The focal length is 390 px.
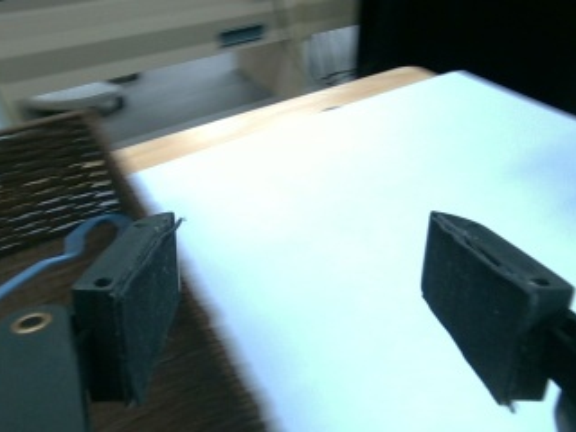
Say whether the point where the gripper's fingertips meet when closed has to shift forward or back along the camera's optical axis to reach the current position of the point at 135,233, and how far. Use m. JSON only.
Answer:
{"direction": "back", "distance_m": 0.027}

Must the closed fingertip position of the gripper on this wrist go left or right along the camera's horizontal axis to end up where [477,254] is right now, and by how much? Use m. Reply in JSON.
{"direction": "right", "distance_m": 0.038}

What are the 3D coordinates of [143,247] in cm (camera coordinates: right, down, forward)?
(-3.1, 0.7, 8.1)

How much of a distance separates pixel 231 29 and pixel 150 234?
1604 mm

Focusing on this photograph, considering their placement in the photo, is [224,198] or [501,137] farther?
[501,137]

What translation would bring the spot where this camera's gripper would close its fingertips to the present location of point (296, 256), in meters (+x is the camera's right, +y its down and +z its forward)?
(0.005, 0.030, 0.253)

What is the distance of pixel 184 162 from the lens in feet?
1.550

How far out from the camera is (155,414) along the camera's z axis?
0.251 metres

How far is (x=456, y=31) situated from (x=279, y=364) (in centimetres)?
109.4

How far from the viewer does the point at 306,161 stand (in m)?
0.485

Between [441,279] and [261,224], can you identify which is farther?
[261,224]

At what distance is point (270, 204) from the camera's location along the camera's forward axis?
421mm

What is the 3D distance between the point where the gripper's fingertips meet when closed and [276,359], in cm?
20.3

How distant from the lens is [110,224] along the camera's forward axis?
0.382 m

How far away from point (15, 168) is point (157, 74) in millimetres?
1919

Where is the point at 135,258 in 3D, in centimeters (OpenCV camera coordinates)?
(-3.1, 0.8, 7.6)

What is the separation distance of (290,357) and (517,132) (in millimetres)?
459

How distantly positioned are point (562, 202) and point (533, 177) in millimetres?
47

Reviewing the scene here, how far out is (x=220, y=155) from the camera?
0.488m

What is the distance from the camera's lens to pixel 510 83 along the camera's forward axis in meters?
1.002

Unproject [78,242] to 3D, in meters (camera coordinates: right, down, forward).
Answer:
(-0.202, 0.025, 0.361)

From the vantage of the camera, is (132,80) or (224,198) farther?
(132,80)

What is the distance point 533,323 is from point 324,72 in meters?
1.989

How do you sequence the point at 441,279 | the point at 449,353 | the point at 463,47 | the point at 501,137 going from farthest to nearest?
the point at 463,47
the point at 501,137
the point at 449,353
the point at 441,279

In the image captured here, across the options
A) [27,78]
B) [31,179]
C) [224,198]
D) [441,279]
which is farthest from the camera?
[27,78]

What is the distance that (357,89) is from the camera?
682 mm

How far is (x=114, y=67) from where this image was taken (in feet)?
4.269
